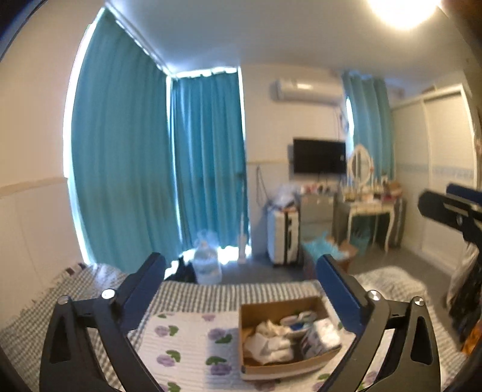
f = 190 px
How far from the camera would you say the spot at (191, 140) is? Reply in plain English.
The distance between the lens and the spot at (191, 140) is 2.18 m.
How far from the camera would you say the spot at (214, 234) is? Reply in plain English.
The distance between the lens and the spot at (214, 234) is 2.24 m.
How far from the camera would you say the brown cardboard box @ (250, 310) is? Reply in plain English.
The distance between the lens and the brown cardboard box @ (250, 310) is 0.42 m.
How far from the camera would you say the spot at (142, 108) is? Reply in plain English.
The distance between the lens and the spot at (142, 108) is 1.42 m.
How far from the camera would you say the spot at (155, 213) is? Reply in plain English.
The distance between the lens and the spot at (155, 213) is 1.72 m.
